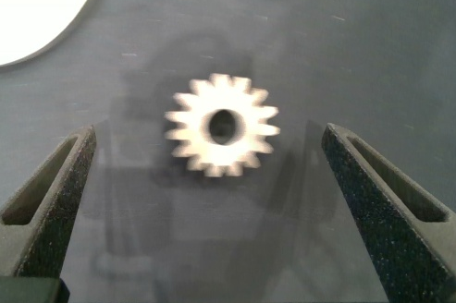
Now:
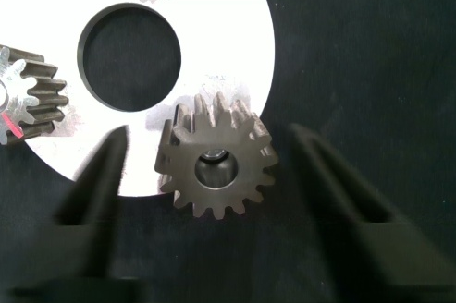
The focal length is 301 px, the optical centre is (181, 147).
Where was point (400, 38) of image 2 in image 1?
out of view
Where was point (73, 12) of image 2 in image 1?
out of view
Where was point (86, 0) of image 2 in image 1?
out of view
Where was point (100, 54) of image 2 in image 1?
out of view
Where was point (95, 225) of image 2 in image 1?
on the gripper
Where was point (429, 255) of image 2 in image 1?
on the gripper
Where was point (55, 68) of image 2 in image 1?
out of view
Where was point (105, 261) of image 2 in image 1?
on the gripper
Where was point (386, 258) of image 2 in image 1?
on the gripper
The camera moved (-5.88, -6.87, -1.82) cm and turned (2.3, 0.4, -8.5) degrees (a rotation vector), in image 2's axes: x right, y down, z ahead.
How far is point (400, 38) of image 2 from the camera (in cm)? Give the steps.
In image 1: out of view, so can't triangulate
Estimated depth ≈ 13.9 cm
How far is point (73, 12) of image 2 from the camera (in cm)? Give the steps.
In image 1: out of view, so can't triangulate
Estimated depth ≈ 13.9 cm
